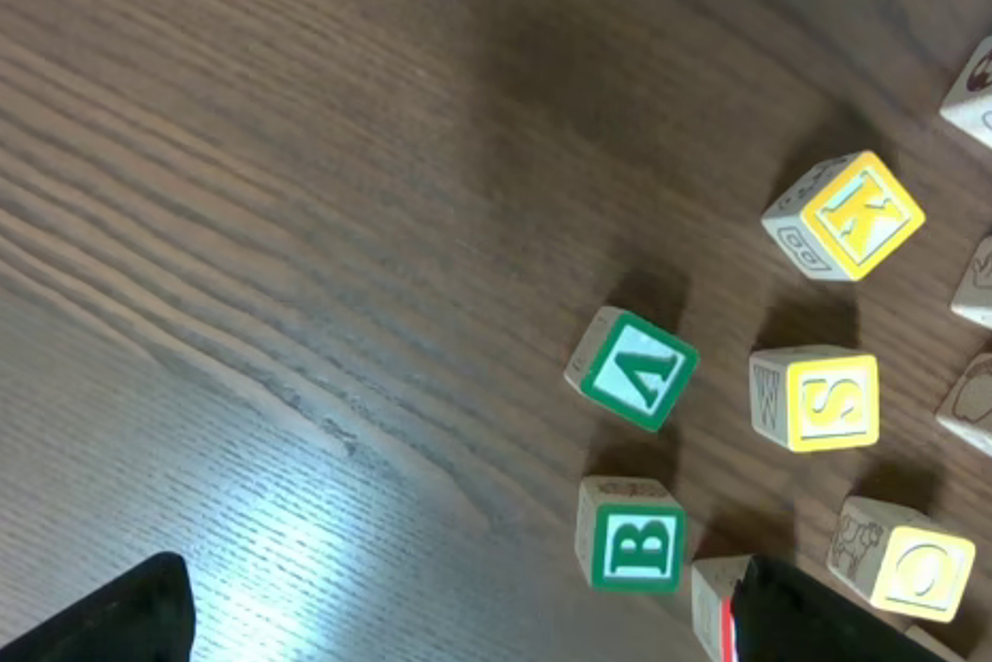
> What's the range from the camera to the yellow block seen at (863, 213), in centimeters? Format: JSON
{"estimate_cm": 21.7}
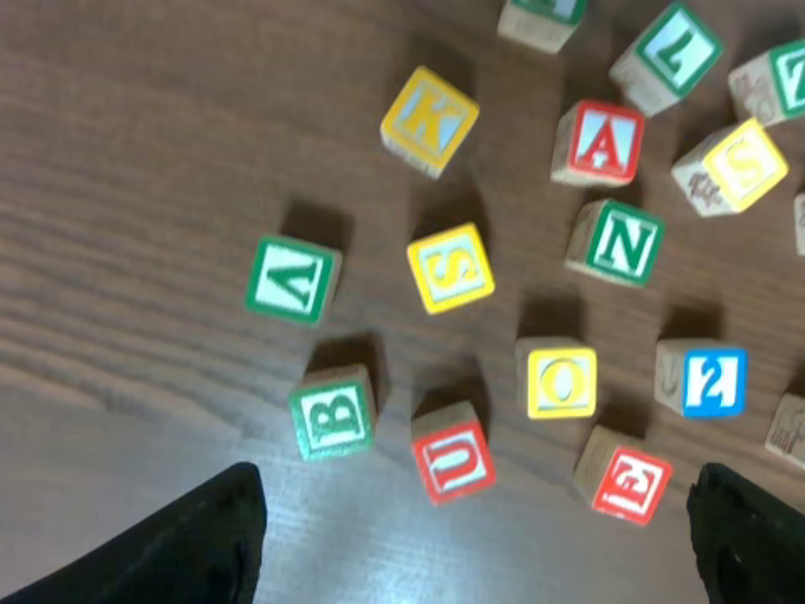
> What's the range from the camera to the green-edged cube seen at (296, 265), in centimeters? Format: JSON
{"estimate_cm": 21.7}
